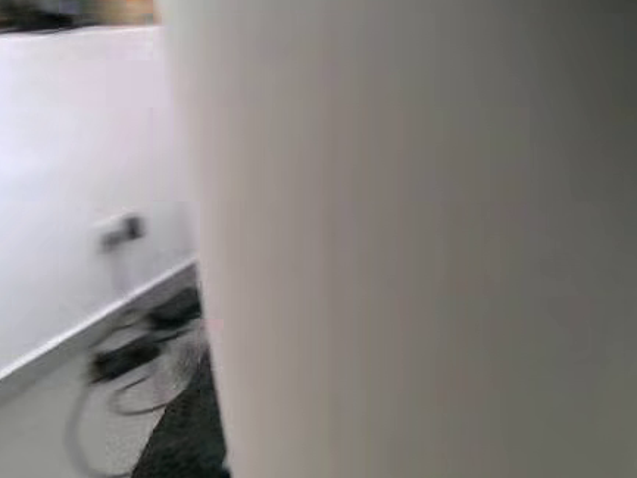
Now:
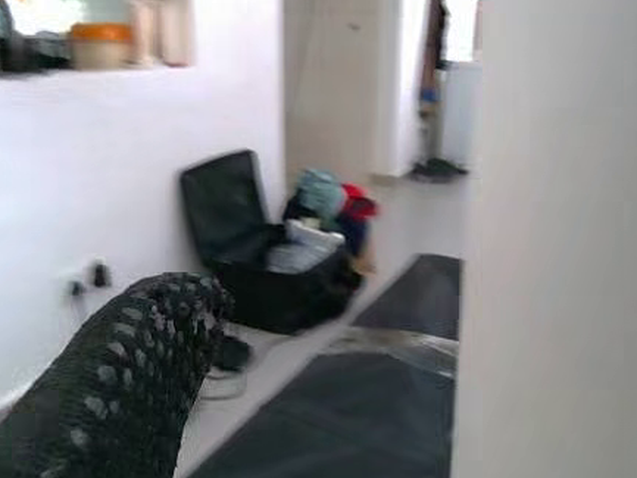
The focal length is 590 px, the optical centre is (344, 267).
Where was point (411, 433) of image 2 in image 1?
hidden
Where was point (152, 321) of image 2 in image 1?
on the gripper
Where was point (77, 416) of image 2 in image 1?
on the gripper
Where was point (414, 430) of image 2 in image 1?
hidden
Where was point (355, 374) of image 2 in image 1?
hidden
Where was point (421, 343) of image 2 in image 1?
hidden
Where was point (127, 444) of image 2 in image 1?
on the gripper
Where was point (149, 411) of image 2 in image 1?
on the gripper
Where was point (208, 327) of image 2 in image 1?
on the gripper
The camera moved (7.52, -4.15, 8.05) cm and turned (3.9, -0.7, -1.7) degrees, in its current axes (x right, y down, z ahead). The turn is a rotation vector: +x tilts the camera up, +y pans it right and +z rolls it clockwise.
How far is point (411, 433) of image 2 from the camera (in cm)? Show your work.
Same point in image 1: hidden, so can't triangulate
Estimated depth: about 40.8 cm
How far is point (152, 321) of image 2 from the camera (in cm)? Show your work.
Same point in image 1: it moves with the camera, so can't triangulate
Estimated depth: about 8.2 cm
